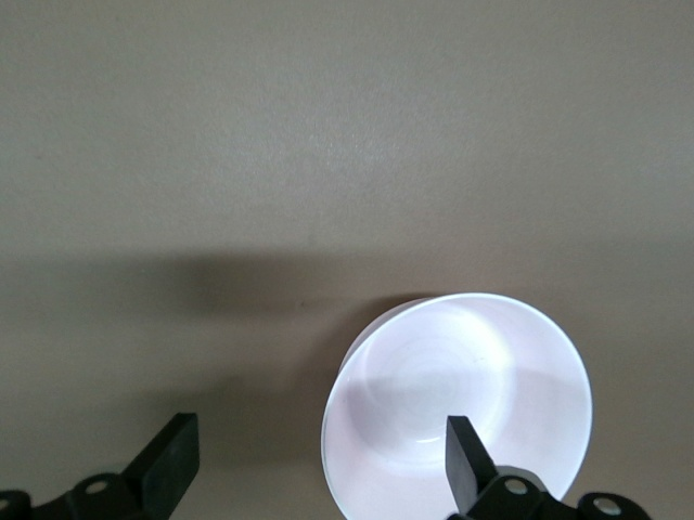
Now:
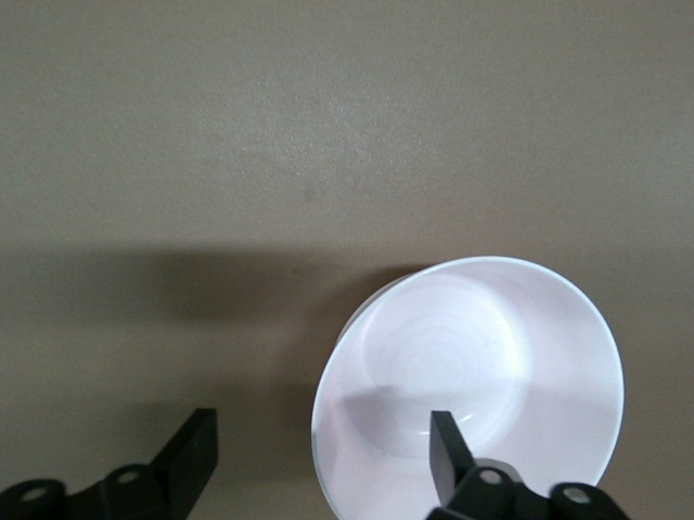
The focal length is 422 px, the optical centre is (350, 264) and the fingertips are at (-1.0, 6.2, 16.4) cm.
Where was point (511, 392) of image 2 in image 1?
[499, 402]
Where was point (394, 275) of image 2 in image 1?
[392, 304]
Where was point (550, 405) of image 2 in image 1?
[532, 413]
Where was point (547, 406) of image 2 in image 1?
[530, 413]
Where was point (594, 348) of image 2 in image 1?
[567, 363]
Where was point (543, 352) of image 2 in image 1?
[525, 366]
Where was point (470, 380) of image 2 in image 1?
[461, 393]
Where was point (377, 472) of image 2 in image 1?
[381, 477]
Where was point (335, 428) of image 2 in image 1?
[343, 440]
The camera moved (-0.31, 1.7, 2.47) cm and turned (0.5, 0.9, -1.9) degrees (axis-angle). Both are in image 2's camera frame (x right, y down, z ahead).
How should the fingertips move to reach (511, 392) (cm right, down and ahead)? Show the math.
Match in image 1: (499, 402)
Lens distortion: small
Corrected for the turn = (499, 402) rotated by (-0.5, -0.9, 1.9) degrees = (487, 410)
Parallax in x = 487 - 511 = -24 px
Pixels from centre = 487 - 350 = 137 px
Depth = (focal length · move right - pixels from centre · move ahead) / parallax = (422 · (-0.31) - 137 · 2.47) / (-24) = (-130.82 - 338.39) / (-24) = -469.21 / (-24) = 19.6 cm
Right of the camera = (x - centre x) · depth / focal length = (511 - 350) · 19.6 / 422 = 7.5 cm
Down from the camera = (y - centre y) · depth / focal length = (392 - 264) · 19.6 / 422 = 5.9 cm
From the fingertips = (right, down, depth) - fingertips = (7.5, 5.9, 19.6) - (-1.0, 6.2, 16.4) = (8.5, -0.3, 3.2) cm
Would the fingertips close on that exact spot? no
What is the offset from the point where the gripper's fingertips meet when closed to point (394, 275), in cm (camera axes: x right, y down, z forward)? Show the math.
Match in image 1: (392, 304)
Lens distortion: small
Corrected for the turn = (392, 304) rotated by (-0.5, -0.9, 1.9) degrees = (384, 309)
Parallax in y = 309 - 275 = 34 px
Pixels from centre = 309 - 264 = 45 px
Depth = (focal length · move down - pixels from centre · move ahead) / parallax = (422 · 1.7 - 45 · 2.47) / 34 = (717.4 - 111.15) / 34 = 606.25 / 34 = 17.8 cm
Right of the camera = (x - centre x) · depth / focal length = (394 - 350) · 17.8 / 422 = 1.9 cm
Down from the camera = (y - centre y) · depth / focal length = (275 - 264) · 17.8 / 422 = 0.5 cm
From the fingertips = (right, down, depth) - fingertips = (1.9, 0.5, 17.8) - (-1.0, 6.2, 16.4) = (2.9, -5.7, 1.4) cm
Would the fingertips close on that exact spot? no
